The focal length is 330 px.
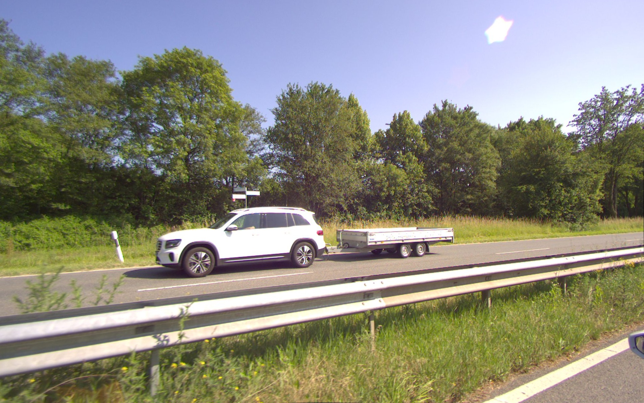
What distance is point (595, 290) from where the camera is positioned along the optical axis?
15.9 feet

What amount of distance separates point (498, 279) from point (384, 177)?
1156 inches

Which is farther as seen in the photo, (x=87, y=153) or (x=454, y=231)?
(x=87, y=153)

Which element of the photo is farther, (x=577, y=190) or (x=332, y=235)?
(x=577, y=190)

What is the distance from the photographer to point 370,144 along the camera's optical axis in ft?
112

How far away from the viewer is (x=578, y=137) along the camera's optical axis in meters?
39.3

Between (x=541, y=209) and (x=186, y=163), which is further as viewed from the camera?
(x=541, y=209)

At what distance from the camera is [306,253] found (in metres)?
9.41

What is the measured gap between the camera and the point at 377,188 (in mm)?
31412

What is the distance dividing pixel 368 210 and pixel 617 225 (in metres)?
24.6

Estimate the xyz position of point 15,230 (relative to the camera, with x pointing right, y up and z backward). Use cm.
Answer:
(-1661, -137, -1774)

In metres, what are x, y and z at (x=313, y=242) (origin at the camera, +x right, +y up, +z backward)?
(-0.32, -1.07, -9.55)

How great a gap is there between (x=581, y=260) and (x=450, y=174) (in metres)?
30.7

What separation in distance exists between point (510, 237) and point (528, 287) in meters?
16.1

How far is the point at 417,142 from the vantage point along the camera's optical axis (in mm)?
34489

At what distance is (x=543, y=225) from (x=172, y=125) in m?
27.3

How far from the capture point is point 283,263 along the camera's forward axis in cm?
1019

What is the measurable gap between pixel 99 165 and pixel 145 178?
153 inches

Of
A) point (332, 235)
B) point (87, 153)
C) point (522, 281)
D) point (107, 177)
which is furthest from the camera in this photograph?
point (107, 177)

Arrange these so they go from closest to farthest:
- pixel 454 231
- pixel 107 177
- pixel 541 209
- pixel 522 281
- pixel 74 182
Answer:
1. pixel 522 281
2. pixel 454 231
3. pixel 74 182
4. pixel 107 177
5. pixel 541 209

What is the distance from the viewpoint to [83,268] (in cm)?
931

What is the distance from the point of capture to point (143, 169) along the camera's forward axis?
65.2 ft

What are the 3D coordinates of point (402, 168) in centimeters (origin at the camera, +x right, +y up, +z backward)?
(803, 352, -3391)
